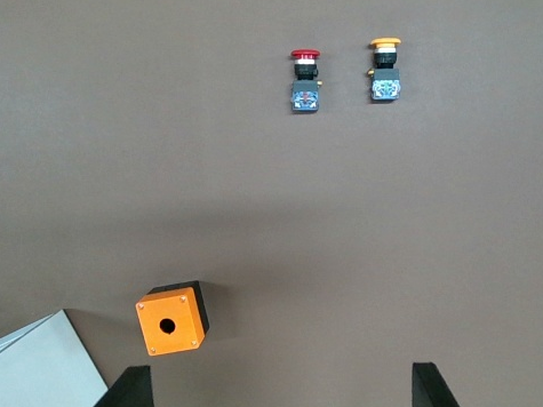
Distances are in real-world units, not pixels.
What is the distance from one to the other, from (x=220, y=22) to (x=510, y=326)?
598mm

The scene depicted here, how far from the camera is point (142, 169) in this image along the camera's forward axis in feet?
2.110

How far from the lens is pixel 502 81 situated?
1.873 feet

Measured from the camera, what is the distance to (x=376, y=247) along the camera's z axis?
2.046ft

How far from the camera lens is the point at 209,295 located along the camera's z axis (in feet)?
2.169

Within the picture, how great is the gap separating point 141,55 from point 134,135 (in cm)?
10.8

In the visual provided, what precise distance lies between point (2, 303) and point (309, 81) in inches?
22.10

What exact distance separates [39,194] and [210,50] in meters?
0.322

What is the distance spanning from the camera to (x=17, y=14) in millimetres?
628

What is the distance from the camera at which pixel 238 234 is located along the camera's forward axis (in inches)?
25.31

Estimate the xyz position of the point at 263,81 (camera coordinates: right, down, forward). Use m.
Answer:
(-0.010, -0.165, 0.606)

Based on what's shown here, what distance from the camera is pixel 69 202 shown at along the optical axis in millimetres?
662

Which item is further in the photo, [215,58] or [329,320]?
[329,320]

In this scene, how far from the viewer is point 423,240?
0.615 m

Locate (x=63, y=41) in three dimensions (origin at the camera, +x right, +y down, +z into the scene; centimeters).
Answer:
(-28.1, -21.9, 62.7)

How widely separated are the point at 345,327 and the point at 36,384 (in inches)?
16.18

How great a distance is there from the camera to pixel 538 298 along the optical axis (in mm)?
609

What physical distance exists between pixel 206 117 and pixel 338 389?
1.471 ft

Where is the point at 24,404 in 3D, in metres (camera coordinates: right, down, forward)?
(-0.289, 0.236, 0.539)

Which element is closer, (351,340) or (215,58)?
(215,58)

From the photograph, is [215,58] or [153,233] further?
[153,233]
